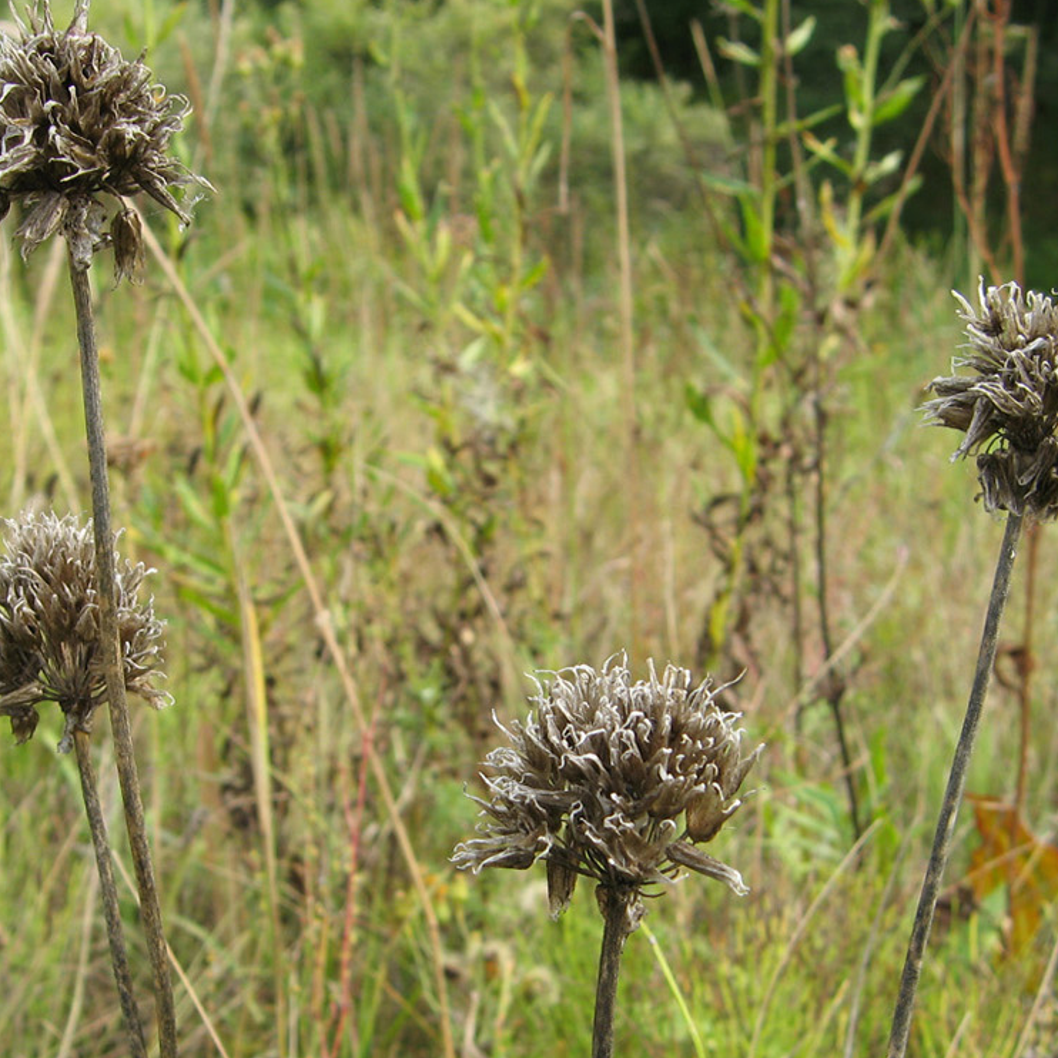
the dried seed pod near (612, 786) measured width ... 27 millimetres
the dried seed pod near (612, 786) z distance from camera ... 187 millimetres
